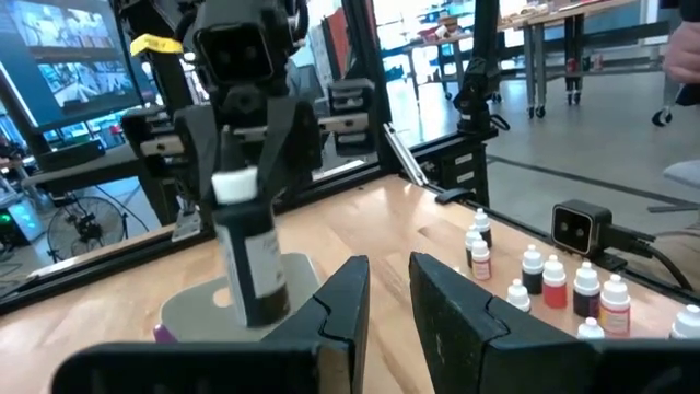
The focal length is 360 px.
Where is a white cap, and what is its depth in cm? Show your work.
Location: (234, 184)
Endpoints: (213, 190), (256, 182)
Size in the image = sqrt((256 - 213)**2 + (190 - 182)**2) = 44 px
True size ~ 2.4 cm
Depth = focal length * true size / size in the image = 360 * 2.4 / 44 = 19.6 cm
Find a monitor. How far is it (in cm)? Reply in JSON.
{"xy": [63, 70], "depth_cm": 103.7}
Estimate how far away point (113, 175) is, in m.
0.959
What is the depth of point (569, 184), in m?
2.274
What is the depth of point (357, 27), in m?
0.633
